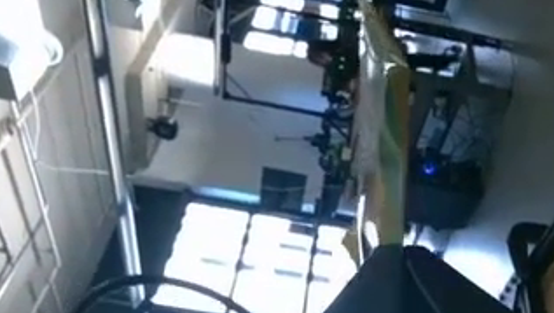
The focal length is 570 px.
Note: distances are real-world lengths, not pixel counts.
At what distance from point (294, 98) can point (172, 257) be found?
175.3 centimetres

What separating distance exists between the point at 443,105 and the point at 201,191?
2221 millimetres

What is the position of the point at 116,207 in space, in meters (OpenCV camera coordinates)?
(-1.296, 0.420, 4.882)

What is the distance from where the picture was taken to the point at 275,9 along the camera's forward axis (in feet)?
15.306

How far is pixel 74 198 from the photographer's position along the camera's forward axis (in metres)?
4.655

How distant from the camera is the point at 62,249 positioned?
4659mm

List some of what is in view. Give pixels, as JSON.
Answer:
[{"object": "yellow-green tea packet", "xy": [378, 97]}]

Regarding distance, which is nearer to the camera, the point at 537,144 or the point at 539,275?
the point at 539,275

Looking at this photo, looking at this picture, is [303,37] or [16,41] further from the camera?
[303,37]

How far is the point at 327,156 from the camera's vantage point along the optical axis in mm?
4361

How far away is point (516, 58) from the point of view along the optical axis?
11.199ft

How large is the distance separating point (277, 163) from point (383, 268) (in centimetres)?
471.6

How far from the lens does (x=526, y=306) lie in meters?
0.645

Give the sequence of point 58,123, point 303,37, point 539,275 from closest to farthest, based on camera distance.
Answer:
1. point 539,275
2. point 58,123
3. point 303,37

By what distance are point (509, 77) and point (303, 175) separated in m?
1.847

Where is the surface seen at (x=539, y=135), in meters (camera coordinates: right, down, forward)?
(1.373, -0.114, 2.821)

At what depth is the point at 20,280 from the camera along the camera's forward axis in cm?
425.0

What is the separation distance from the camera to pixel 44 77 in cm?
396.4
